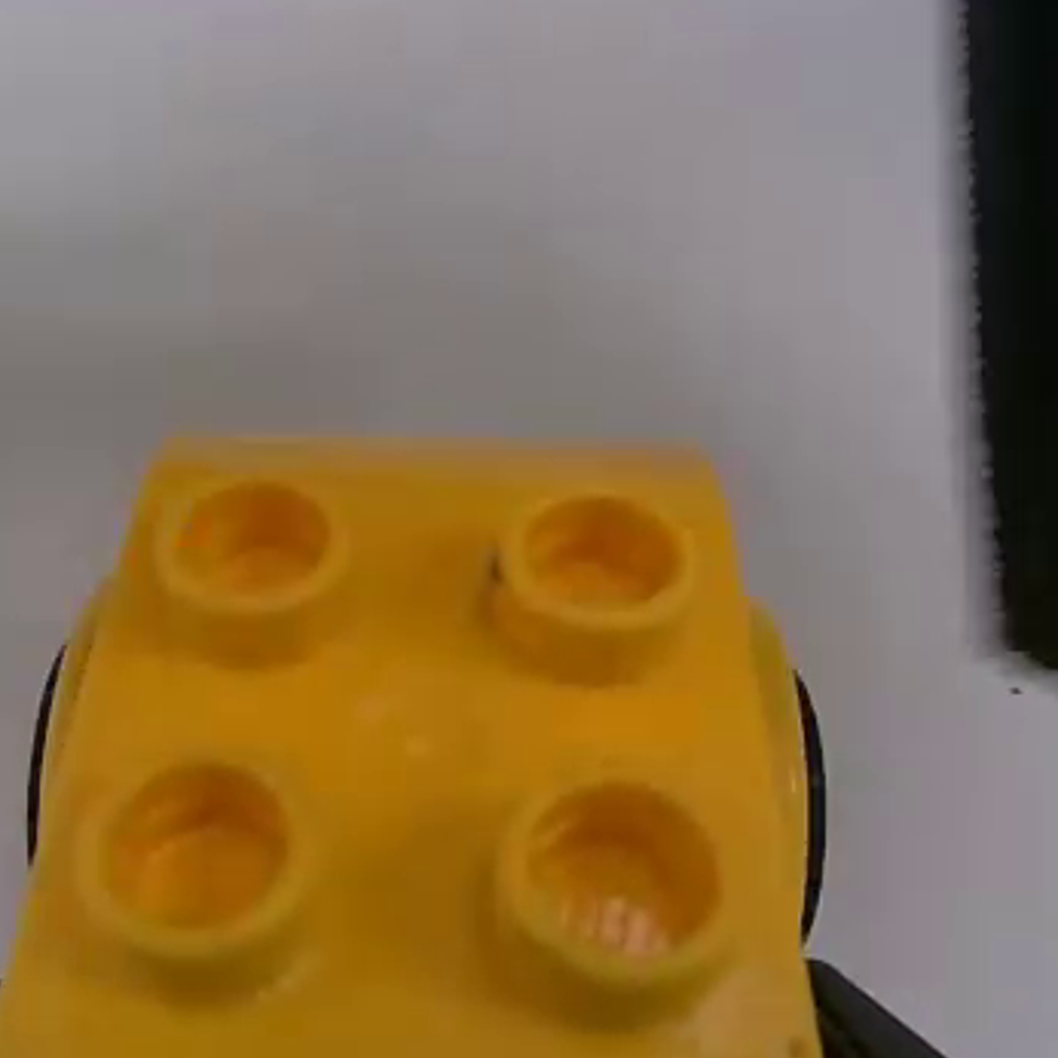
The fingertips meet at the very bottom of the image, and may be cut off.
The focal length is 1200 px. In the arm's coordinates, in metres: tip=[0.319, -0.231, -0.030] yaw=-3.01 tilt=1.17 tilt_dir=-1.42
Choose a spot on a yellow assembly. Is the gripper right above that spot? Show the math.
Yellow assembly: pixel (377, 934)
Going straight down, the gripper lands at: (390, 1041)
Gap right in the picture ≈ 0.000 m
Gap up in the picture ≈ -0.007 m (measured in the arm's xy plane; from this camera angle, the point appears above the landing spot)
Picture right, in the arm's axes = (cos(yaw), sin(yaw)) = (cos(-3.01), sin(-3.01)) = (-0.991, -0.131)
Picture up, in the arm's axes = (-sin(yaw), cos(yaw)) = (0.131, -0.991)
Move = gap right · picture right + gap up · picture up = 0.000 · (-0.991, -0.131) + (-0.007) · (0.131, -0.991) = (-0.001, 0.007) m
Target = tip + move = (0.319, -0.231) + (-0.001, 0.007) = (0.318, -0.224) m
Distance to move = √((-0.001)² + 0.007²) = 0.007 m
Lined up (within 0.02 m)? 0.007 < 0.02, so yes
